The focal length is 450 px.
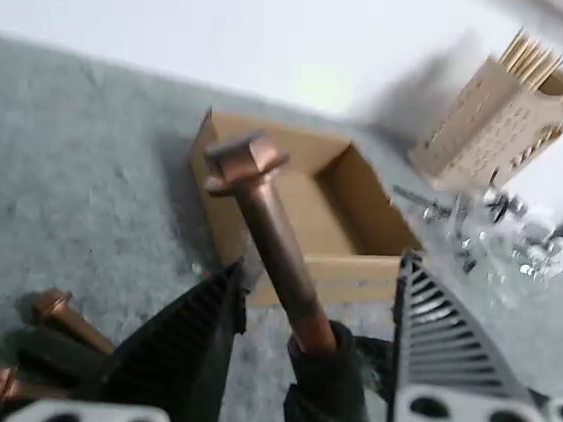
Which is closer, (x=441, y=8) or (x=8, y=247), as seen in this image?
(x=8, y=247)

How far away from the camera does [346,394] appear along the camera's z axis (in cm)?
11.4

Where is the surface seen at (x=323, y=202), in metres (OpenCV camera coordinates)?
(0.039, -0.008, 0.418)

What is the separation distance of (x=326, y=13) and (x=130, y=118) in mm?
237

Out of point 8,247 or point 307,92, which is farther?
point 307,92

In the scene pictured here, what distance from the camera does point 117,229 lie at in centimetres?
28.3

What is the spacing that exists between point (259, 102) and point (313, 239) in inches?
8.28

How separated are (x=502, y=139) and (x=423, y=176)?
100 millimetres

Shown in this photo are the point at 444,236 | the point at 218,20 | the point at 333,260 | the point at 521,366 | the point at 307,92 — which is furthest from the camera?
the point at 307,92

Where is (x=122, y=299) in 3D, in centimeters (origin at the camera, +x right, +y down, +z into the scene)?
(-8.9, 4.9, 25.0)

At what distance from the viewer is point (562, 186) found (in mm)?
990

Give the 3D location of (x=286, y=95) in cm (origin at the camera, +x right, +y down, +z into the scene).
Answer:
(0.6, -13.6, 52.7)

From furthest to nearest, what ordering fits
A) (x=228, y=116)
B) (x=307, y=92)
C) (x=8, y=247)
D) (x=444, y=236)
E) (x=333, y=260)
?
(x=307, y=92), (x=444, y=236), (x=228, y=116), (x=333, y=260), (x=8, y=247)

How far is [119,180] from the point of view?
0.315 meters

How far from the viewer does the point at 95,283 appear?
0.248 meters

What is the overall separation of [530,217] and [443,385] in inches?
21.89

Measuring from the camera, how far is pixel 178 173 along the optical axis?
352 millimetres

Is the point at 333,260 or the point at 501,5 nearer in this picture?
the point at 333,260

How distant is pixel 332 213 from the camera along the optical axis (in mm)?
413

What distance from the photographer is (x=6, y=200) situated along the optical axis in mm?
259

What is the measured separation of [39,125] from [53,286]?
0.454 ft

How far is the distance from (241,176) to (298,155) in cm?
31.8

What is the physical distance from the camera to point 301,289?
4.12 inches
